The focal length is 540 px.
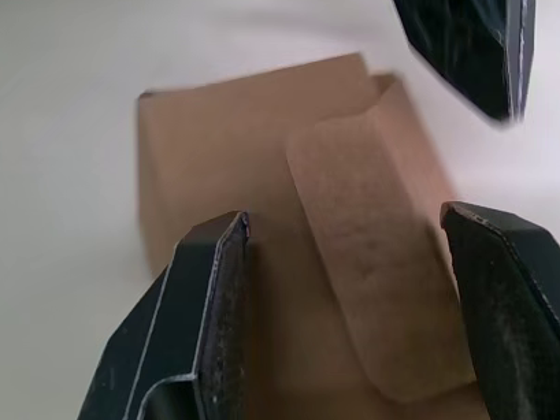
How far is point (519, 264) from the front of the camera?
0.068 meters

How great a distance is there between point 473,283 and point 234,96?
0.190 ft

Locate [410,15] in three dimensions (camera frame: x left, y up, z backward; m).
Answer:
(-0.026, 0.039, -0.109)

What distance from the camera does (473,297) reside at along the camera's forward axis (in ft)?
0.277

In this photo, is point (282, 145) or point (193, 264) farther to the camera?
point (282, 145)

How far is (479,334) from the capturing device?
0.081m

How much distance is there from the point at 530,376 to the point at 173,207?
64 millimetres

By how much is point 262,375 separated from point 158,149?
1.82 inches

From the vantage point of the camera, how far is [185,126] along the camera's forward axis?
0.105m

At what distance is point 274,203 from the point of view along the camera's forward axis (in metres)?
0.101

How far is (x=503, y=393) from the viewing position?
72 mm

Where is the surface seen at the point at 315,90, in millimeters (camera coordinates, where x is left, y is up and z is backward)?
(-7, 24, -110)

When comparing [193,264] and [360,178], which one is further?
[360,178]

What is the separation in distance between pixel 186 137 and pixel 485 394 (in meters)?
0.069

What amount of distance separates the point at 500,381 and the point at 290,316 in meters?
0.033

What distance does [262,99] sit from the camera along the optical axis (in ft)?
0.354

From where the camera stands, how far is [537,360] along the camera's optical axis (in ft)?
0.205

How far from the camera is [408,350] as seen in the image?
0.295 feet

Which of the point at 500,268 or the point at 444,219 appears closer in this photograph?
the point at 500,268

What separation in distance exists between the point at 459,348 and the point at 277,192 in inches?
1.70

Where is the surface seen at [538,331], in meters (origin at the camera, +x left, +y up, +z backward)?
(-0.031, -0.014, -0.062)
